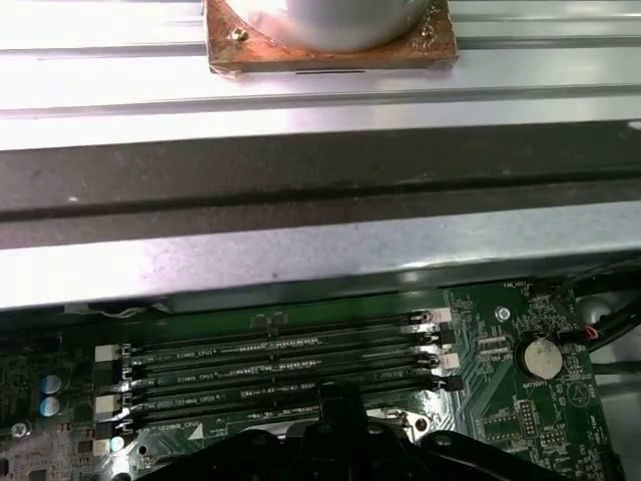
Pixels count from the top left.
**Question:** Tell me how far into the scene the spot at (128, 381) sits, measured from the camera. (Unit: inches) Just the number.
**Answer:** 6.6

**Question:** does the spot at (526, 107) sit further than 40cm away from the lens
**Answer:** No

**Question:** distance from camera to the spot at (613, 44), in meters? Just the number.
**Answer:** 0.275

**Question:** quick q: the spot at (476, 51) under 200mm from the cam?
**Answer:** No

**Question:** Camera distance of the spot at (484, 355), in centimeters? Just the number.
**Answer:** 19.9

